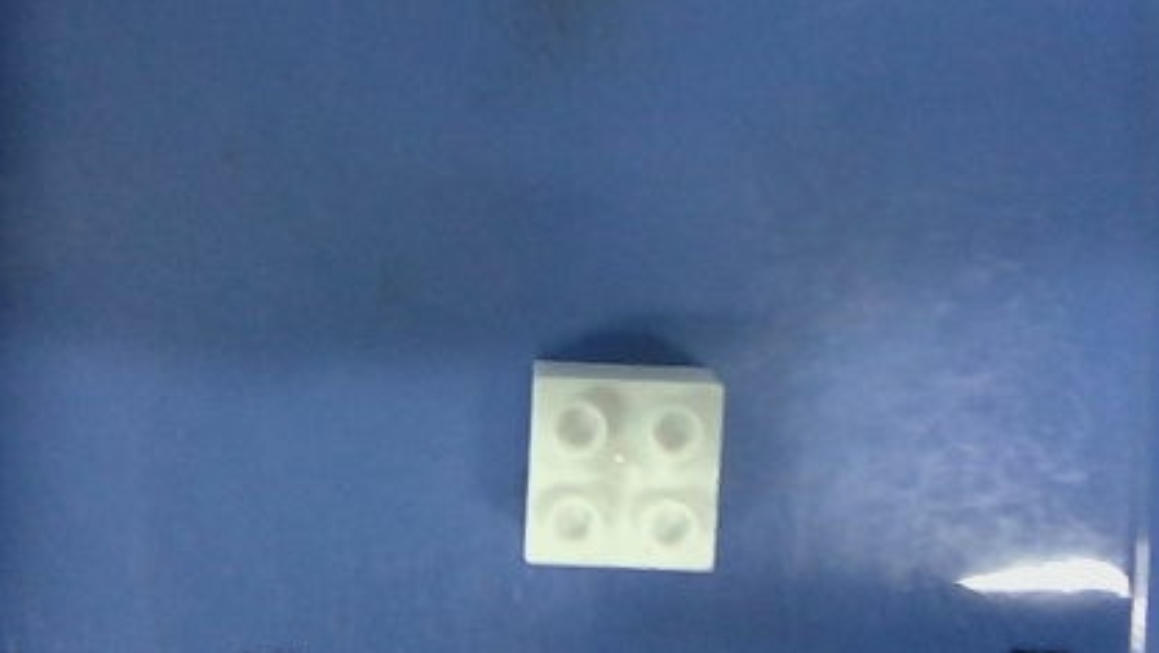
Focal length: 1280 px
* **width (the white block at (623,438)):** 3.5 centimeters
